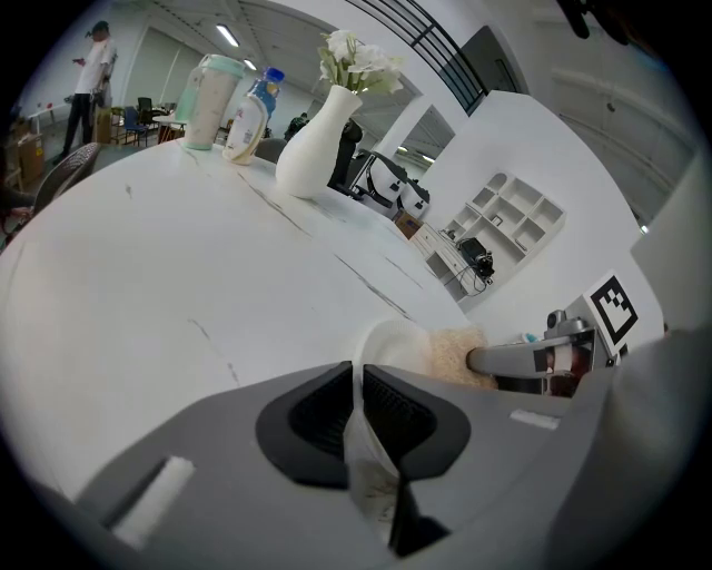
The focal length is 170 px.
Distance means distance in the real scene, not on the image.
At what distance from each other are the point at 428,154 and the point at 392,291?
6.129m

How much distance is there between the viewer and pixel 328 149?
24.1 cm

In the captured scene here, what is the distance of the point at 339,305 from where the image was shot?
159 mm

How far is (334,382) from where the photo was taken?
0.268 feet

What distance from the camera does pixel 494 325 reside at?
1556 millimetres

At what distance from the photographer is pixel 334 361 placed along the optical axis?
0.115m

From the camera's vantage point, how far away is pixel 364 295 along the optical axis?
0.627 feet

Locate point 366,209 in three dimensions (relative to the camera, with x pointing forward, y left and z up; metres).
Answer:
(0.513, -0.039, 0.229)

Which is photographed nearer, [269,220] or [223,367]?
[223,367]

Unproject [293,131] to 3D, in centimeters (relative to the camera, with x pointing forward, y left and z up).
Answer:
(421.9, 200.6, 488.3)

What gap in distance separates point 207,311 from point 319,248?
0.472ft

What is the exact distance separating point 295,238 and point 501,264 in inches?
88.56

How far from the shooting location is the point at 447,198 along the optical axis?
88.59 inches

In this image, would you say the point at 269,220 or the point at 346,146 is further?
the point at 346,146

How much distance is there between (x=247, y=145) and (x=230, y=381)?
0.376 m

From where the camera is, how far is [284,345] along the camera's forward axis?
10.3 centimetres

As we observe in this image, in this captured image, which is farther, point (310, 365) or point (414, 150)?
point (414, 150)

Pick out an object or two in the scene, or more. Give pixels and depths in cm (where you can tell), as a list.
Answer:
- blue-capped bottle [250,111]
- plate [392,340]: 15.7 cm
- mint-lidded container [209,100]
